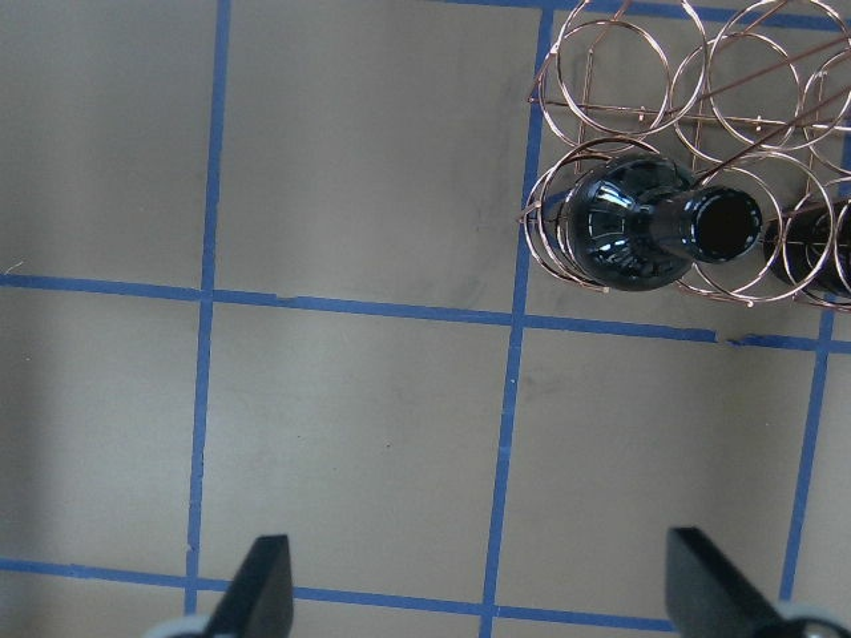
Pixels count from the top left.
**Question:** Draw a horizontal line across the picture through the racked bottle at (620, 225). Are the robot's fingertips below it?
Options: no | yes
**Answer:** yes

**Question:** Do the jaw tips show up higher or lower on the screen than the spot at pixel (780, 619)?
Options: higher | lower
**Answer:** higher

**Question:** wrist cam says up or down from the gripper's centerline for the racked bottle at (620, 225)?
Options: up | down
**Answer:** up

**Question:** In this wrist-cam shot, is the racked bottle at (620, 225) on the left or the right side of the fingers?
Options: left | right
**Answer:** right

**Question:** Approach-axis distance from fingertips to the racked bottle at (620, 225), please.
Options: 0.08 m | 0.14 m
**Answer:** 0.14 m

